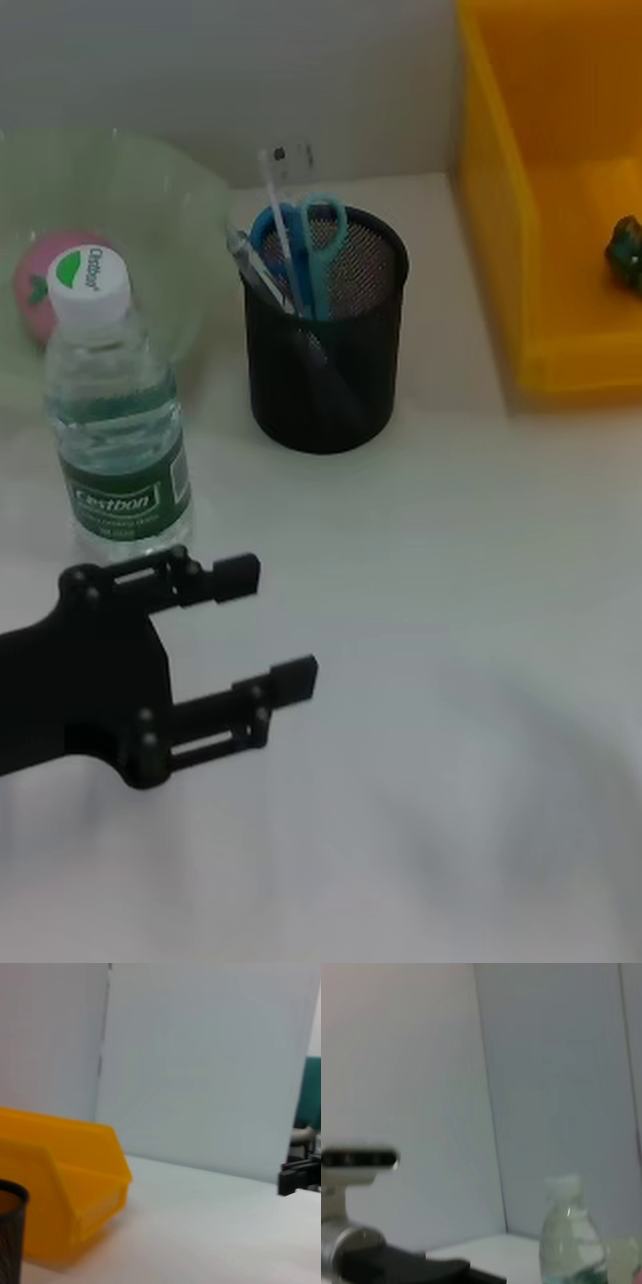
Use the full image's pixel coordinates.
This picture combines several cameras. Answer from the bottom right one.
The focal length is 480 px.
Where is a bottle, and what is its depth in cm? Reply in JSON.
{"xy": [577, 1282], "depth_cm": 41.8}
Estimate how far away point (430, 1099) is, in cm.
96.3
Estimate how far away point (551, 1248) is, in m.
0.430
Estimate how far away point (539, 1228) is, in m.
0.932
